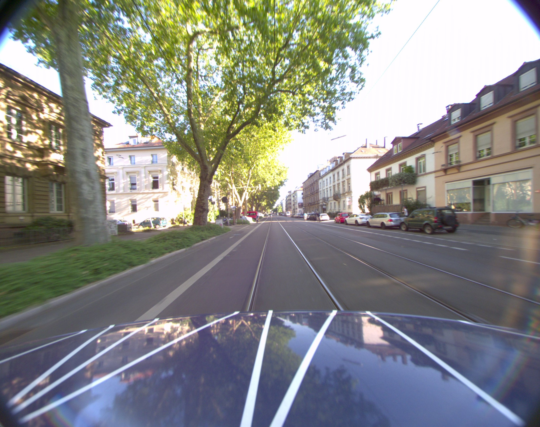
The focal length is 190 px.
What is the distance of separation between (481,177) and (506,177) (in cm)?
154

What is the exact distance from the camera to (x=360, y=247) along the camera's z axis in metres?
8.78

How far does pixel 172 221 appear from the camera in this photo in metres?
30.2

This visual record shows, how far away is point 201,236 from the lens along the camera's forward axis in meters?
11.8

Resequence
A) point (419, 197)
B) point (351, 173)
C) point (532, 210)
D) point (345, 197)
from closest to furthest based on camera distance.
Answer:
1. point (532, 210)
2. point (419, 197)
3. point (351, 173)
4. point (345, 197)

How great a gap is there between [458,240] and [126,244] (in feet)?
52.4

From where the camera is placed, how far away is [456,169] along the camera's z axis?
16.3m

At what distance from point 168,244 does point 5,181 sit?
37.8 ft

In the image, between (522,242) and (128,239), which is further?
(128,239)

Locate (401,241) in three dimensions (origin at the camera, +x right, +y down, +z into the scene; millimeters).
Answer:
(7154, 1443, 10434)

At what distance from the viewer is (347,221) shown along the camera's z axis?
24.1 m

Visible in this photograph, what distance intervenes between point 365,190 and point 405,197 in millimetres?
14172

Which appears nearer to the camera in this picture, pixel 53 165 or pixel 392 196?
pixel 53 165

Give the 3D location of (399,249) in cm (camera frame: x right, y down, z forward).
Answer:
(561, 149, 827)

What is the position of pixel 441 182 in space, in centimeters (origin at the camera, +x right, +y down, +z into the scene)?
(1618, -312, 1799)

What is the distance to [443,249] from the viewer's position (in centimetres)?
818

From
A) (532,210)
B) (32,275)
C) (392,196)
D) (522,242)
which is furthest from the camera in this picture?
(392,196)

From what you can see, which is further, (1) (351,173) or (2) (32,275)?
(1) (351,173)

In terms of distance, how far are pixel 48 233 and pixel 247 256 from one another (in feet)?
41.8

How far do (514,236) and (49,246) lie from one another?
84.9 feet

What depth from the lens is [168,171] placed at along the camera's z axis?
2988 cm

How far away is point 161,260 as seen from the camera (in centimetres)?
712

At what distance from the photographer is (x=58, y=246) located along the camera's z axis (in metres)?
11.0
